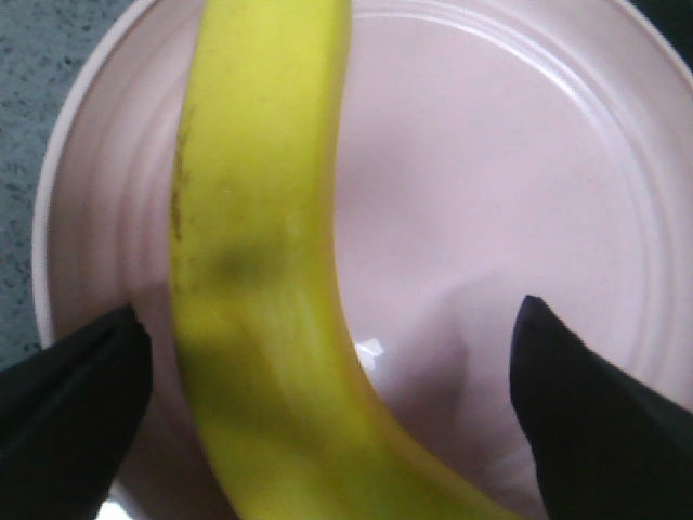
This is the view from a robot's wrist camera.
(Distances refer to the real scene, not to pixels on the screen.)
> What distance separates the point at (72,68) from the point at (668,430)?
Approximately 16.7 cm.
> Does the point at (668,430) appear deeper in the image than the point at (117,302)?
No.
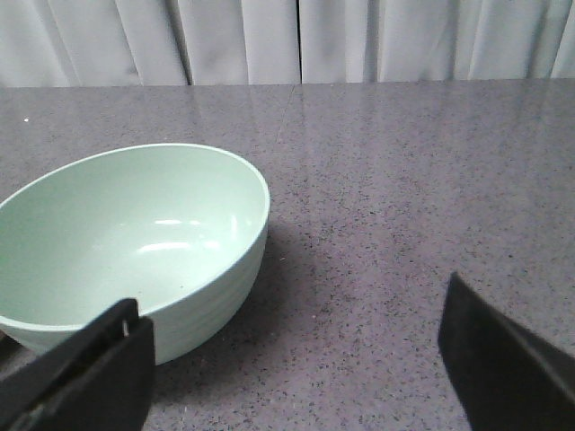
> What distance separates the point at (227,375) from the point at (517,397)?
Approximately 25.5 cm.
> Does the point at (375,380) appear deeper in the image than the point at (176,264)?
No.
